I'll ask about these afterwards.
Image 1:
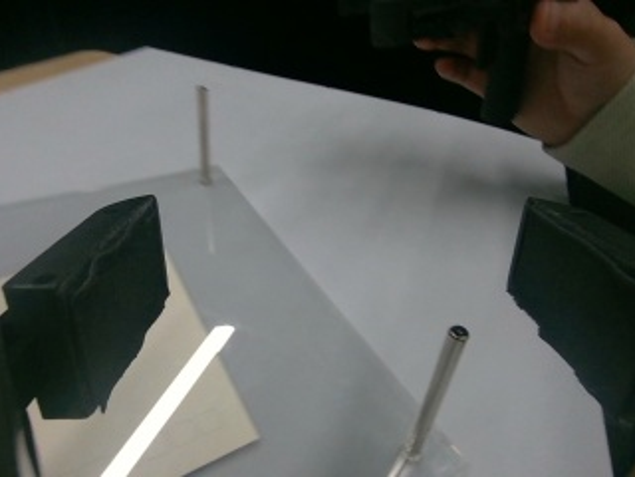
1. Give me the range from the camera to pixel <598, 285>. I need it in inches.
3.0 in
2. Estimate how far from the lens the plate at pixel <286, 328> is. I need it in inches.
8.3 in
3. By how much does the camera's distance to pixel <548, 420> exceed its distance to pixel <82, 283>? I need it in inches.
4.7 in
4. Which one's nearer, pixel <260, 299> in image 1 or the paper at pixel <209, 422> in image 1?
The paper at pixel <209, 422> in image 1
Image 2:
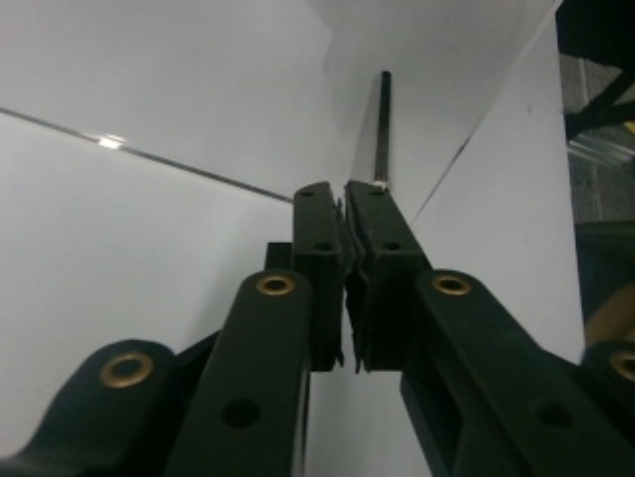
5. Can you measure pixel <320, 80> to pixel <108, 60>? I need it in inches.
3.2 in
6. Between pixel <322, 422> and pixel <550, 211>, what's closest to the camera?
Pixel <322, 422>
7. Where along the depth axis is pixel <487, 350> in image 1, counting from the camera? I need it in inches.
8.4 in
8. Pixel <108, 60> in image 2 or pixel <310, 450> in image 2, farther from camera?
Pixel <108, 60> in image 2
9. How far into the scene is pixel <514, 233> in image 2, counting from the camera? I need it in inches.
6.3 in
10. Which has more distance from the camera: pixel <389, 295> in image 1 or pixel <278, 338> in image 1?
Pixel <389, 295> in image 1
